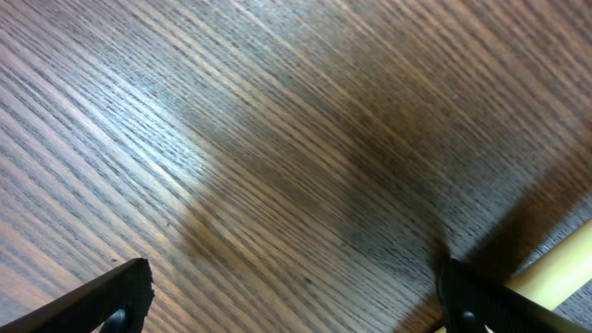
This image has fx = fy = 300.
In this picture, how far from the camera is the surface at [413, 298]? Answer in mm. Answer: 102
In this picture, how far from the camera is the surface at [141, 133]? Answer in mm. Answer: 96
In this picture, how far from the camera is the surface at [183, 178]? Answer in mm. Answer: 99
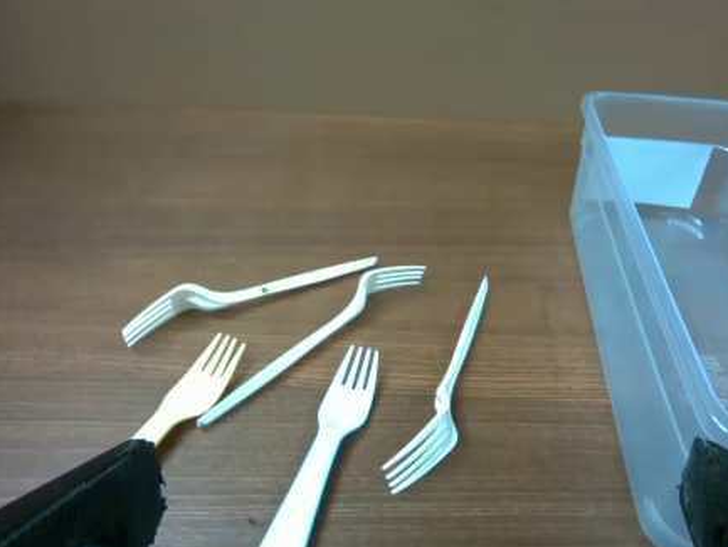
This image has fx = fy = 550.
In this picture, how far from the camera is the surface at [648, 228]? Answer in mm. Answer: 420
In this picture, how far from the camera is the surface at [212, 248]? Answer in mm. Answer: 415
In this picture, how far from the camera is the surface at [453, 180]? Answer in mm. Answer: 489
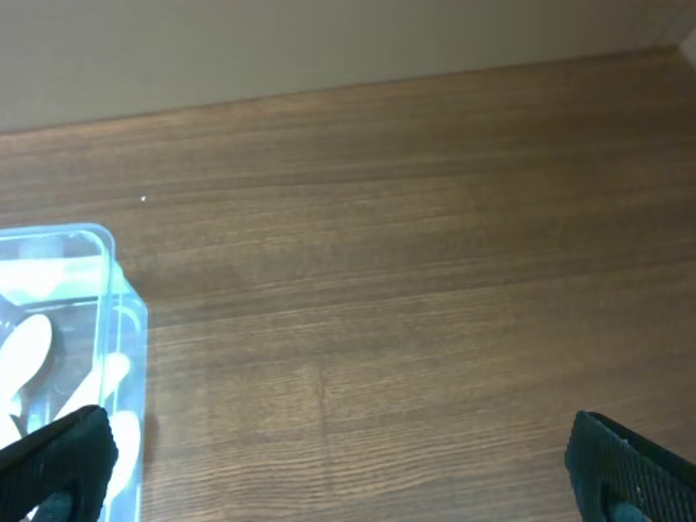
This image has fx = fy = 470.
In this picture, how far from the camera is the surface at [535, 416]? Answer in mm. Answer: 354
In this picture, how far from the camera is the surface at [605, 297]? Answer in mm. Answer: 402
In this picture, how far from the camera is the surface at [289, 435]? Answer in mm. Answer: 340
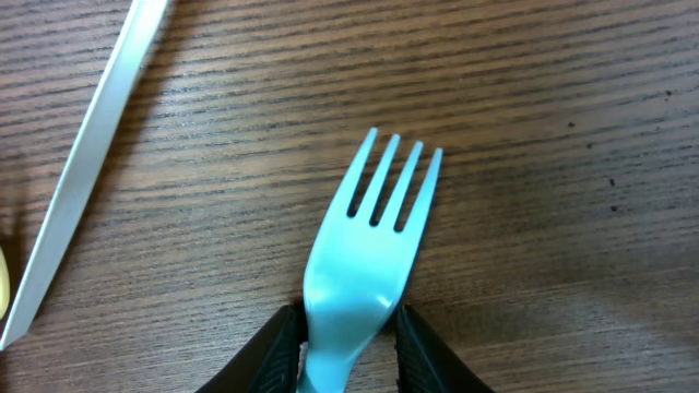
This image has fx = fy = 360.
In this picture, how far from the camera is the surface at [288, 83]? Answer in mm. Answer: 88
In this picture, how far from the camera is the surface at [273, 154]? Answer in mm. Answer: 91
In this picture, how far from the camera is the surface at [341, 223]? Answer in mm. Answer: 90
